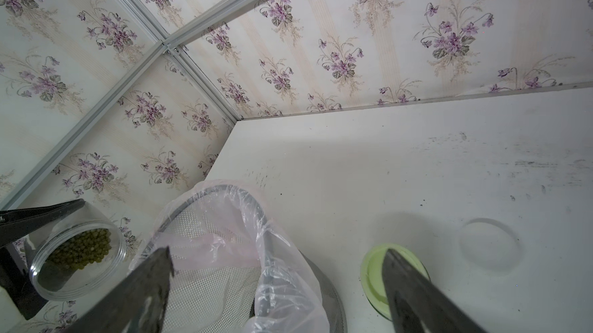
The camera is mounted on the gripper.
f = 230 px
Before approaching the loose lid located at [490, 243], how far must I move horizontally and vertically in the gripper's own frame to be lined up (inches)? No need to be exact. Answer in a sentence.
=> To line the gripper up with the loose lid located at [490, 243] in its own frame, it should move 13 in right and 8 in down.
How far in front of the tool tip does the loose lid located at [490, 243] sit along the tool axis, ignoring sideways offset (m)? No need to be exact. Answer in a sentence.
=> Moving straight along its axis, the tool tip reaches the level of the loose lid located at [490, 243] after 0.17 m.
